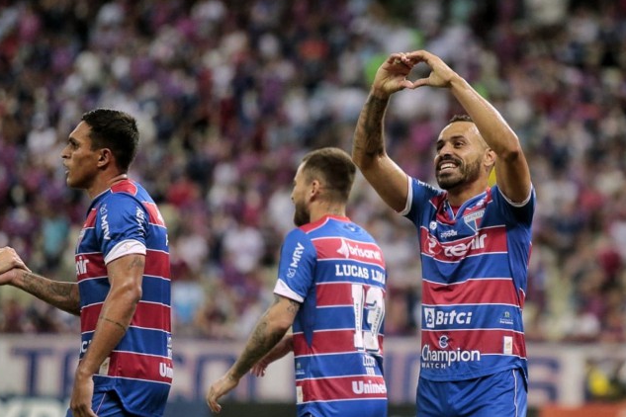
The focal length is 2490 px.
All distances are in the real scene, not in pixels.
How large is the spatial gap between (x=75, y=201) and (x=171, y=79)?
640cm

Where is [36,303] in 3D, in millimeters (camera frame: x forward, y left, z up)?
(38738, 4299, -1482)

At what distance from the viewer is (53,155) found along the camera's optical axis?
4600 centimetres

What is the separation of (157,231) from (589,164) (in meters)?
30.1

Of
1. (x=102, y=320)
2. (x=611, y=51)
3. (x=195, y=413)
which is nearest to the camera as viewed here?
(x=102, y=320)

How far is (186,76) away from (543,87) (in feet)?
25.8

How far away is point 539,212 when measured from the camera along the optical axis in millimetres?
41324

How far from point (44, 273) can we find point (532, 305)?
27.2ft

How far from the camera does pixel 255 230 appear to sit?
42.1m

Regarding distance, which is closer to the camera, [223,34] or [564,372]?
[564,372]

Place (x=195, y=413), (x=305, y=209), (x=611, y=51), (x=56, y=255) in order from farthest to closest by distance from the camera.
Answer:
1. (x=611, y=51)
2. (x=56, y=255)
3. (x=195, y=413)
4. (x=305, y=209)

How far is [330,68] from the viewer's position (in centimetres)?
4988

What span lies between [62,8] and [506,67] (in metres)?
11.0

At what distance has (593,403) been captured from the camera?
3263 centimetres

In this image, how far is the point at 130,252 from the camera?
12.5 metres

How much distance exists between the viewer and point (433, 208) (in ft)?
46.6

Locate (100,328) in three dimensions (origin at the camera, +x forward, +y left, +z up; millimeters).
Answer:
(12293, 1048, -592)

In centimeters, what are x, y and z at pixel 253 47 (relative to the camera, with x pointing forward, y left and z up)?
(5180, 123, 334)

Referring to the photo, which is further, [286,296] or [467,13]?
[467,13]

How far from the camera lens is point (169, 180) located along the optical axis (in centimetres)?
4505

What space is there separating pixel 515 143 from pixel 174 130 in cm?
3548

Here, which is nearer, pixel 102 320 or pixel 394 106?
pixel 102 320

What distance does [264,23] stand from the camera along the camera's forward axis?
173 ft
